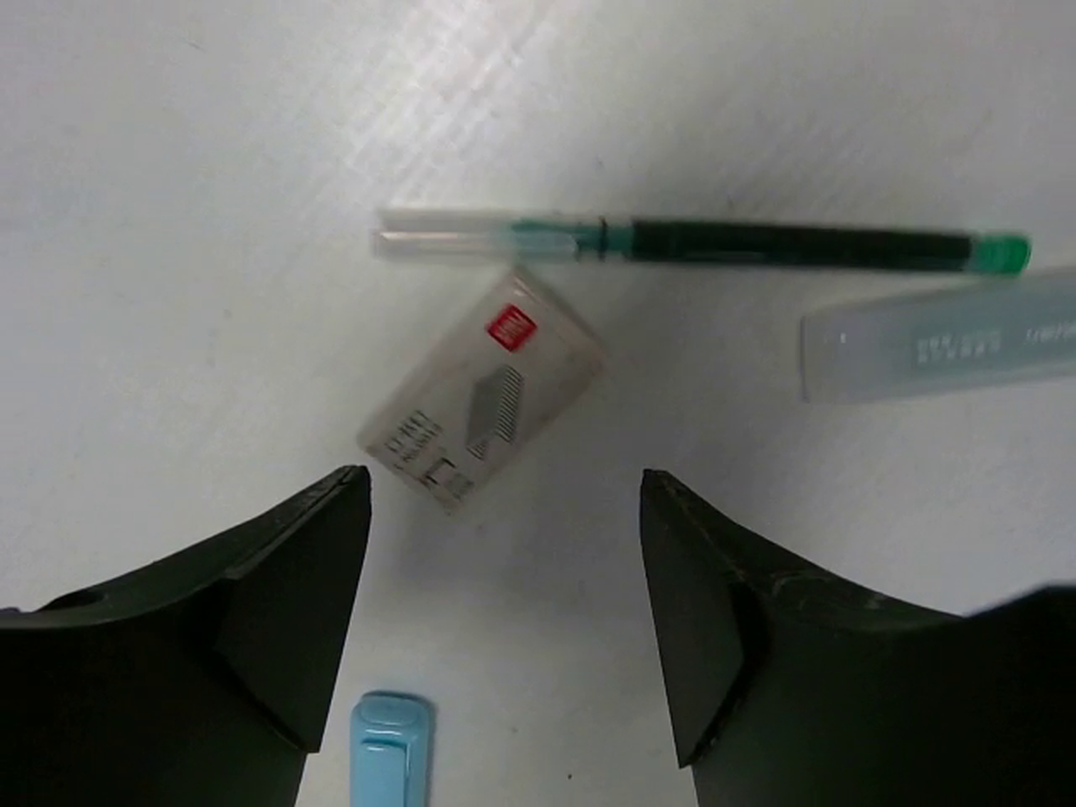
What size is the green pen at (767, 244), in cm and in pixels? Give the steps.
True size ≈ 14.6 cm
Opposite edges: (375, 233), (1029, 252)
Size in pixels = sqrt((1029 - 375)^2 + (252 - 233)^2) = 654 px
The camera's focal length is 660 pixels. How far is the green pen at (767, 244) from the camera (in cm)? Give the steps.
Depth = focal length * true size / size in pixels = 660 * 14.6 / 654 = 14.7 cm
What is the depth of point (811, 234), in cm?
14.4
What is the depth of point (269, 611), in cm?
9.5
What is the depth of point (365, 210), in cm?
15.1
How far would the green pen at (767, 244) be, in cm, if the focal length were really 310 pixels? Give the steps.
Depth = focal length * true size / size in pixels = 310 * 14.6 / 654 = 6.9 cm
